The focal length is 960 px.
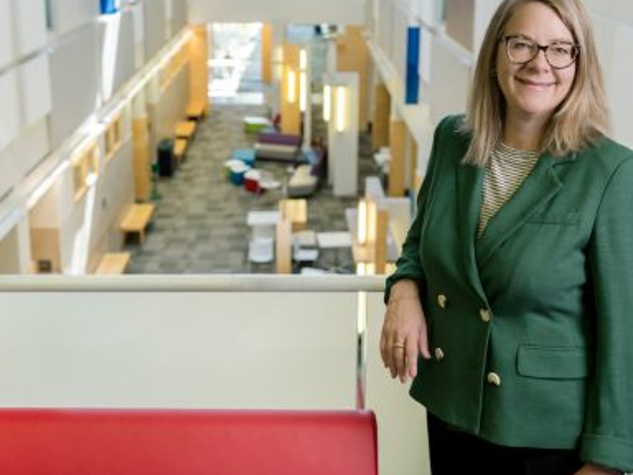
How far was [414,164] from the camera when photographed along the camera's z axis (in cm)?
1687

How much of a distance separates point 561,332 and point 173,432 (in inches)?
32.6

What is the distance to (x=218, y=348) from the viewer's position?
2.74 metres

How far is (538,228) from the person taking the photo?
180cm

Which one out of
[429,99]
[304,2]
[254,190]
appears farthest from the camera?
[304,2]

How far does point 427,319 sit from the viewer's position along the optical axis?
6.71 feet

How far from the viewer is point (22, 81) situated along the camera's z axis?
27.7ft

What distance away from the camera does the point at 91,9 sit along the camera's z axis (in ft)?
38.9

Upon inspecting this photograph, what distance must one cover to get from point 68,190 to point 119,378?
8764mm

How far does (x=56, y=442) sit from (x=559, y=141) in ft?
3.93

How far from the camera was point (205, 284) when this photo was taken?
2.69 metres

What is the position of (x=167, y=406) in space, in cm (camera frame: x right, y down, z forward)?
(-43, 49, 279)

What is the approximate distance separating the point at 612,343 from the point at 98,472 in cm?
107

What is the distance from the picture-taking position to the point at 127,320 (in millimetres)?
2730

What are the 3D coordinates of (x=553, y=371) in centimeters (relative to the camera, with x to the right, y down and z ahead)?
(45, 25, 184)

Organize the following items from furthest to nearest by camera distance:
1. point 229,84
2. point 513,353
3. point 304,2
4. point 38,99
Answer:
point 229,84, point 304,2, point 38,99, point 513,353

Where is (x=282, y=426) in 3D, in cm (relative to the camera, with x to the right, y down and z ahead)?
(-7, 40, 205)

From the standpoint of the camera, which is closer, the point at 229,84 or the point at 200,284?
the point at 200,284

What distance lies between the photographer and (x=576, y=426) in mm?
1846

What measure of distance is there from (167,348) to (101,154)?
37.4 ft

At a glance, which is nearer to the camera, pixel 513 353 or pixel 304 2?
pixel 513 353

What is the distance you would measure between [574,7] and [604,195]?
0.34 meters

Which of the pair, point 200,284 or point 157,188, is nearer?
point 200,284
